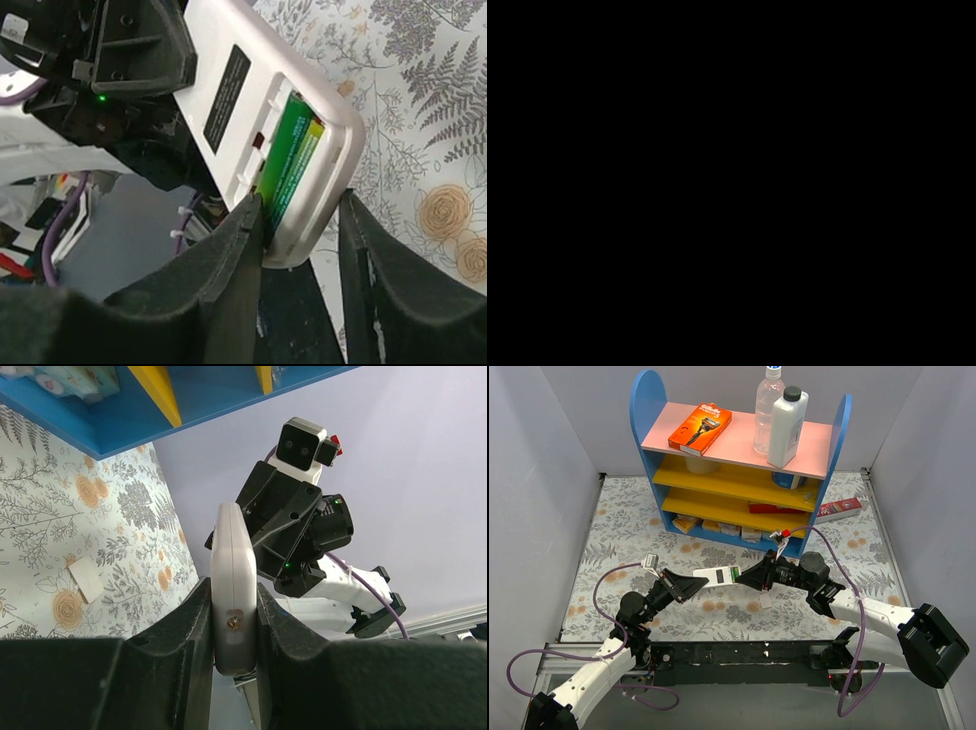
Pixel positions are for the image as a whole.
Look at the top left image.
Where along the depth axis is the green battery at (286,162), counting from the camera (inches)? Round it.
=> 6
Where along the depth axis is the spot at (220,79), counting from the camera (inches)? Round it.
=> 7
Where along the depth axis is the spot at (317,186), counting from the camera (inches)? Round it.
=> 5
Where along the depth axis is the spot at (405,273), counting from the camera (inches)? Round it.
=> 3
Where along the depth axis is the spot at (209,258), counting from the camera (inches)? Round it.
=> 4
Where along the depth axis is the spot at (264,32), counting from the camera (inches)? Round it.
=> 6
